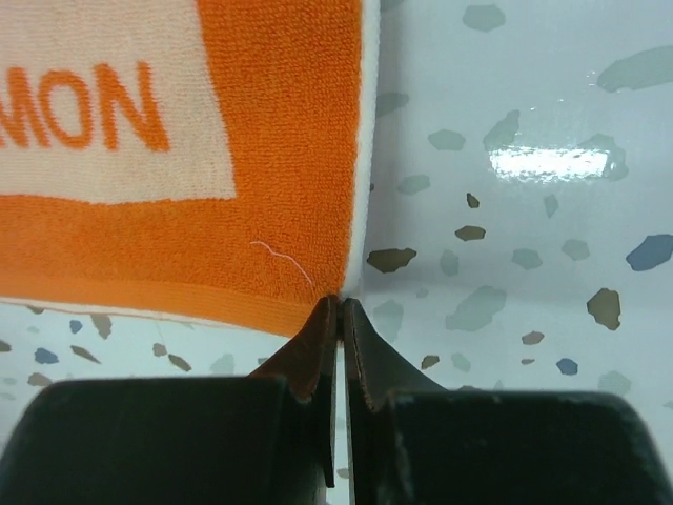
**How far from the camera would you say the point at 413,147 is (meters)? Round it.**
0.14 m.

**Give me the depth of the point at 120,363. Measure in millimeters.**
230 mm.

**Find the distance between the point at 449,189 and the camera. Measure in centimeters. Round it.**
14 cm.

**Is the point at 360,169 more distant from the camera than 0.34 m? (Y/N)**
N.

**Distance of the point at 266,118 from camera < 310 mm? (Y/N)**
Y.

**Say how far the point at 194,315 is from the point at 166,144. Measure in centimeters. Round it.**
8 cm.

